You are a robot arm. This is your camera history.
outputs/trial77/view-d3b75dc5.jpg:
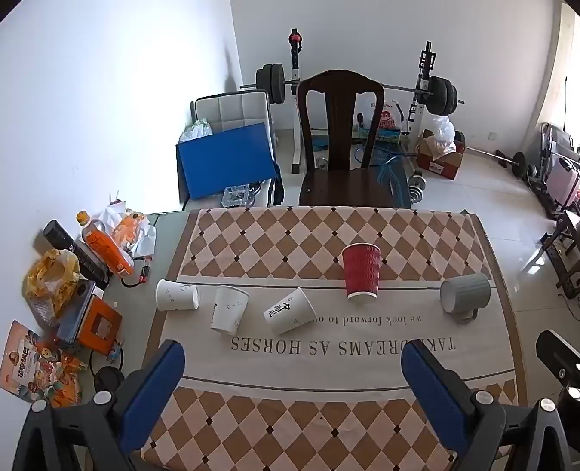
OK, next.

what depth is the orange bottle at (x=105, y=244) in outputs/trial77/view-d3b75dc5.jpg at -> about 54 centimetres
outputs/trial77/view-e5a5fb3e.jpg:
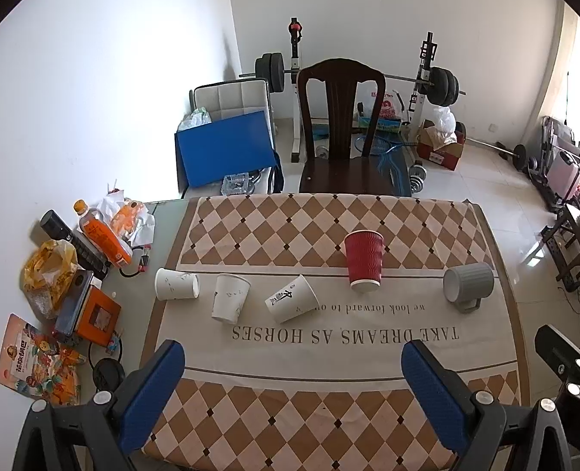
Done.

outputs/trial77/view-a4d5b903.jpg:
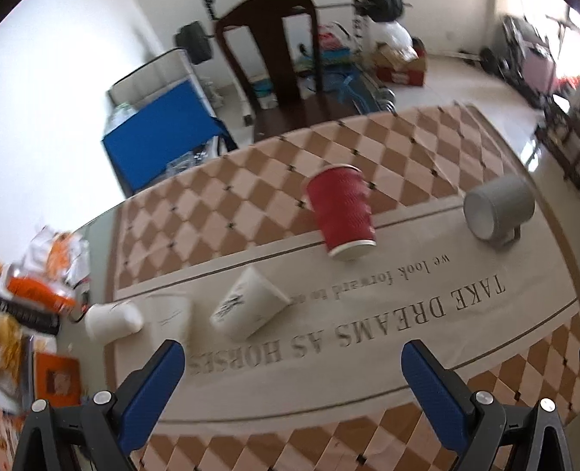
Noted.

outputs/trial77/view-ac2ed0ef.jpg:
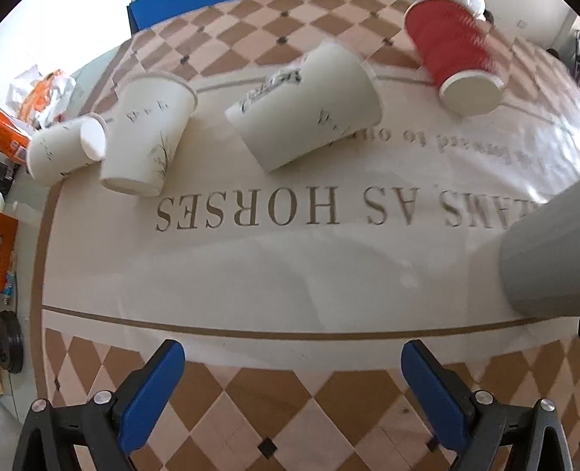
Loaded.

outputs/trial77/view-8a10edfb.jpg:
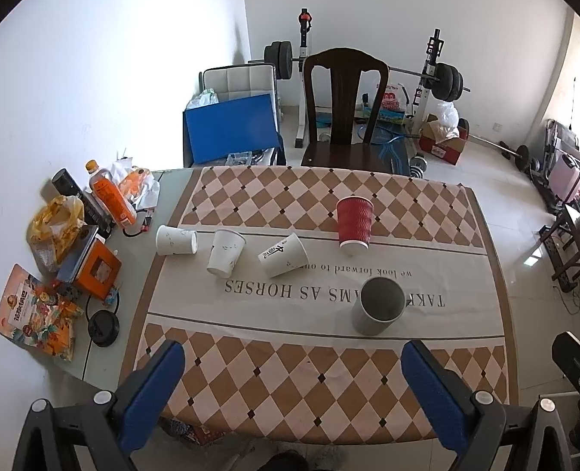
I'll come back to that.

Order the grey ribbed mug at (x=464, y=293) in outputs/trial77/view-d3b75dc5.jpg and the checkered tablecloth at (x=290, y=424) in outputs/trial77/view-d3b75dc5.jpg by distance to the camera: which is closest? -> the checkered tablecloth
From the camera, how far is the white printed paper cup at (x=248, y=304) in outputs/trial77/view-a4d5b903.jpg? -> about 32 centimetres
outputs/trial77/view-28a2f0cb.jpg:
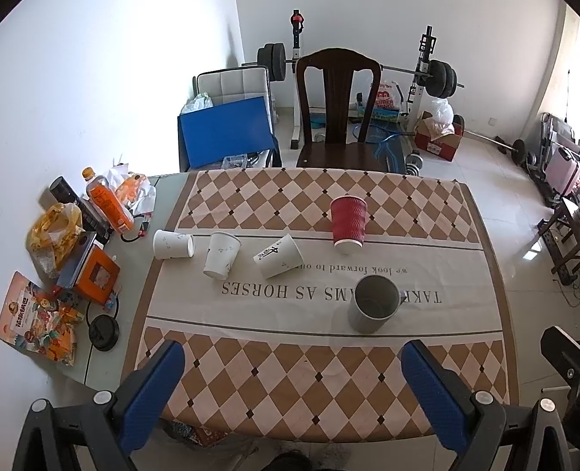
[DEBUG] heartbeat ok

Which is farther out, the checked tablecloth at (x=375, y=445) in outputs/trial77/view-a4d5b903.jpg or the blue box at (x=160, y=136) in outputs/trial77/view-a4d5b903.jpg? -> the blue box
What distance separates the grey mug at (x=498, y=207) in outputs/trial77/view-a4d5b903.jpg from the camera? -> about 29 centimetres
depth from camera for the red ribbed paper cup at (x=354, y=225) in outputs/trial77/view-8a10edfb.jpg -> about 56 centimetres
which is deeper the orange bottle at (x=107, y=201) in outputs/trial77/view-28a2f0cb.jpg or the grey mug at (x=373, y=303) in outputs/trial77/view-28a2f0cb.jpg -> the orange bottle
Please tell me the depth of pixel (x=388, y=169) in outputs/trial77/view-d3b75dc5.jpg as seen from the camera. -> about 181 centimetres
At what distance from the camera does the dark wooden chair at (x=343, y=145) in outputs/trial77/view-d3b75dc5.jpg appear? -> about 132 centimetres
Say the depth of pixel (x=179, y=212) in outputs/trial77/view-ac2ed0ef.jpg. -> about 20 centimetres
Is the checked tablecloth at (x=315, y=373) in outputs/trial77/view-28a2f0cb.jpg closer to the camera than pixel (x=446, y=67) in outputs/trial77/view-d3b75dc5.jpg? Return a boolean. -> true
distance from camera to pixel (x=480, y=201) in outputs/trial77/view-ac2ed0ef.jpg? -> about 17 centimetres
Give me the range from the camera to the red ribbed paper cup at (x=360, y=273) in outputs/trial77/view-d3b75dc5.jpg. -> about 53 centimetres
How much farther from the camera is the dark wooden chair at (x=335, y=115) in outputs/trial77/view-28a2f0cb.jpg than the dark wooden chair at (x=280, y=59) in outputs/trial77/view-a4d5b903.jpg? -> 35 centimetres
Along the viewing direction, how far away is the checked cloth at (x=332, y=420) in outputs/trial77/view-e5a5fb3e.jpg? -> about 39 centimetres
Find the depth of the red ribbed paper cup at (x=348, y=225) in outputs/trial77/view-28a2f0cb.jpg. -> about 56 centimetres
